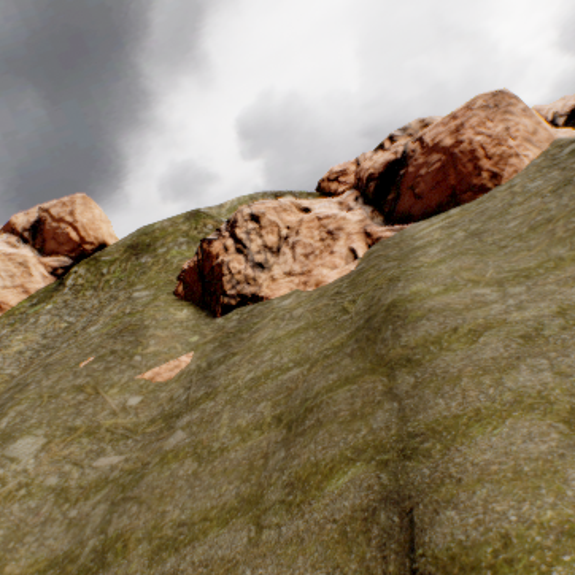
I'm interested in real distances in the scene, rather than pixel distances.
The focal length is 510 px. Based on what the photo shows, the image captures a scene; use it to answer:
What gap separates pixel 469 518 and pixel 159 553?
735cm

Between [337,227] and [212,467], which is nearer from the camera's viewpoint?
[212,467]

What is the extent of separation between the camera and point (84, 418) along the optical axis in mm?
21559

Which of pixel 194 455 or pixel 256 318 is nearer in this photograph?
pixel 194 455

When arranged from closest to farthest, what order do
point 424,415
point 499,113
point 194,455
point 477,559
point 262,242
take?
1. point 477,559
2. point 424,415
3. point 194,455
4. point 499,113
5. point 262,242

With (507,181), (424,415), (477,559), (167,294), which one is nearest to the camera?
(477,559)

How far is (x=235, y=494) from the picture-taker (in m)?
11.6

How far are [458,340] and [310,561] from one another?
6.20 meters

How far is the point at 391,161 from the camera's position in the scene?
31.3m

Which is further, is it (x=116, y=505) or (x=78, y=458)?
(x=78, y=458)

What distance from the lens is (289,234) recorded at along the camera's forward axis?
104ft

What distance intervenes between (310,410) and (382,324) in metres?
3.40

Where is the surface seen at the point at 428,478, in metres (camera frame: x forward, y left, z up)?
(8.38, -2.30, -3.18)

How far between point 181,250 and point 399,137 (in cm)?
2419

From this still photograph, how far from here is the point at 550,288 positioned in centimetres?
1290

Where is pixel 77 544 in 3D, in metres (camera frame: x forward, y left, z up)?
(13.53, 5.91, -7.19)

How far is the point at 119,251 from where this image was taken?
52.6 meters

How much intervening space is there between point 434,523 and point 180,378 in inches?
647

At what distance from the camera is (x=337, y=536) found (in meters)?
8.48

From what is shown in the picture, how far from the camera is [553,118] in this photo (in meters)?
55.1

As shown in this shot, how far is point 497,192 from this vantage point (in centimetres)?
2345

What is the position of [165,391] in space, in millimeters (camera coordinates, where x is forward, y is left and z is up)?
(21809, 5382, -4602)

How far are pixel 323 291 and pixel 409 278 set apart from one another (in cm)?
649
